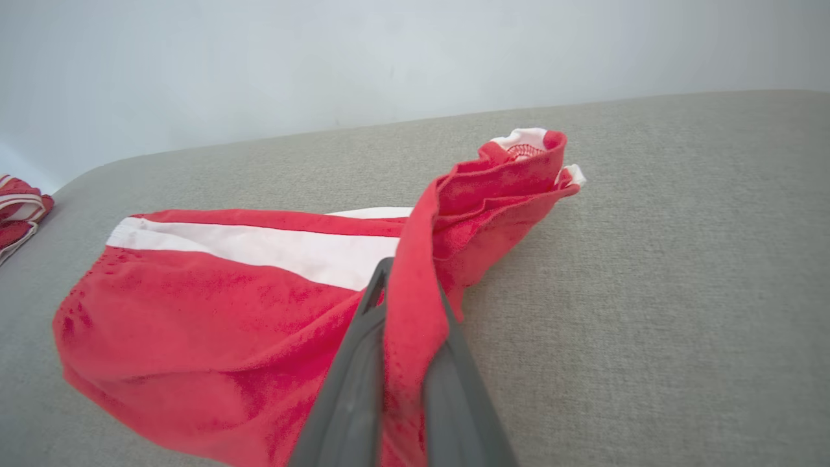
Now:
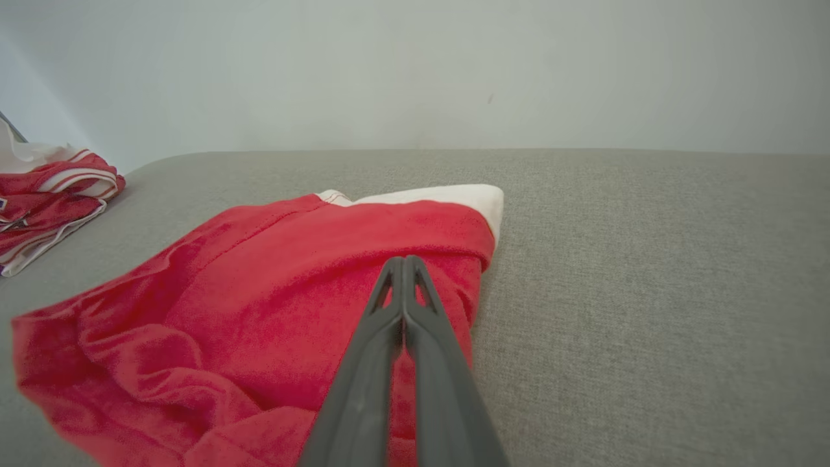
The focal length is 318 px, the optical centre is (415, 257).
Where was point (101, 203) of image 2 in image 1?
[32, 225]
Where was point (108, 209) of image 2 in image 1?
[40, 229]
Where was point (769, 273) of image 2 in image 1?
[560, 215]
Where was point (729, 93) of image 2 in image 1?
[598, 44]
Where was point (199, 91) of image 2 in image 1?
[115, 96]
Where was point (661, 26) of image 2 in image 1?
out of view
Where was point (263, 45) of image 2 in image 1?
[165, 43]
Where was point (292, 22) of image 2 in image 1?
[187, 17]
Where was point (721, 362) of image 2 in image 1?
[496, 292]
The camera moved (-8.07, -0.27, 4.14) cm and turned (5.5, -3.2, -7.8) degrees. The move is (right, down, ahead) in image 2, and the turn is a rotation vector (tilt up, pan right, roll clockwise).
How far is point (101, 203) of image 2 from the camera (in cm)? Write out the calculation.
In image 1: (32, 225)
Lens distortion: too large to triangulate
Estimated depth: about 37.4 cm
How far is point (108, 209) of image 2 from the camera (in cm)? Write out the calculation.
In image 1: (40, 229)
Lens distortion: too large to triangulate
Estimated depth: about 37.8 cm
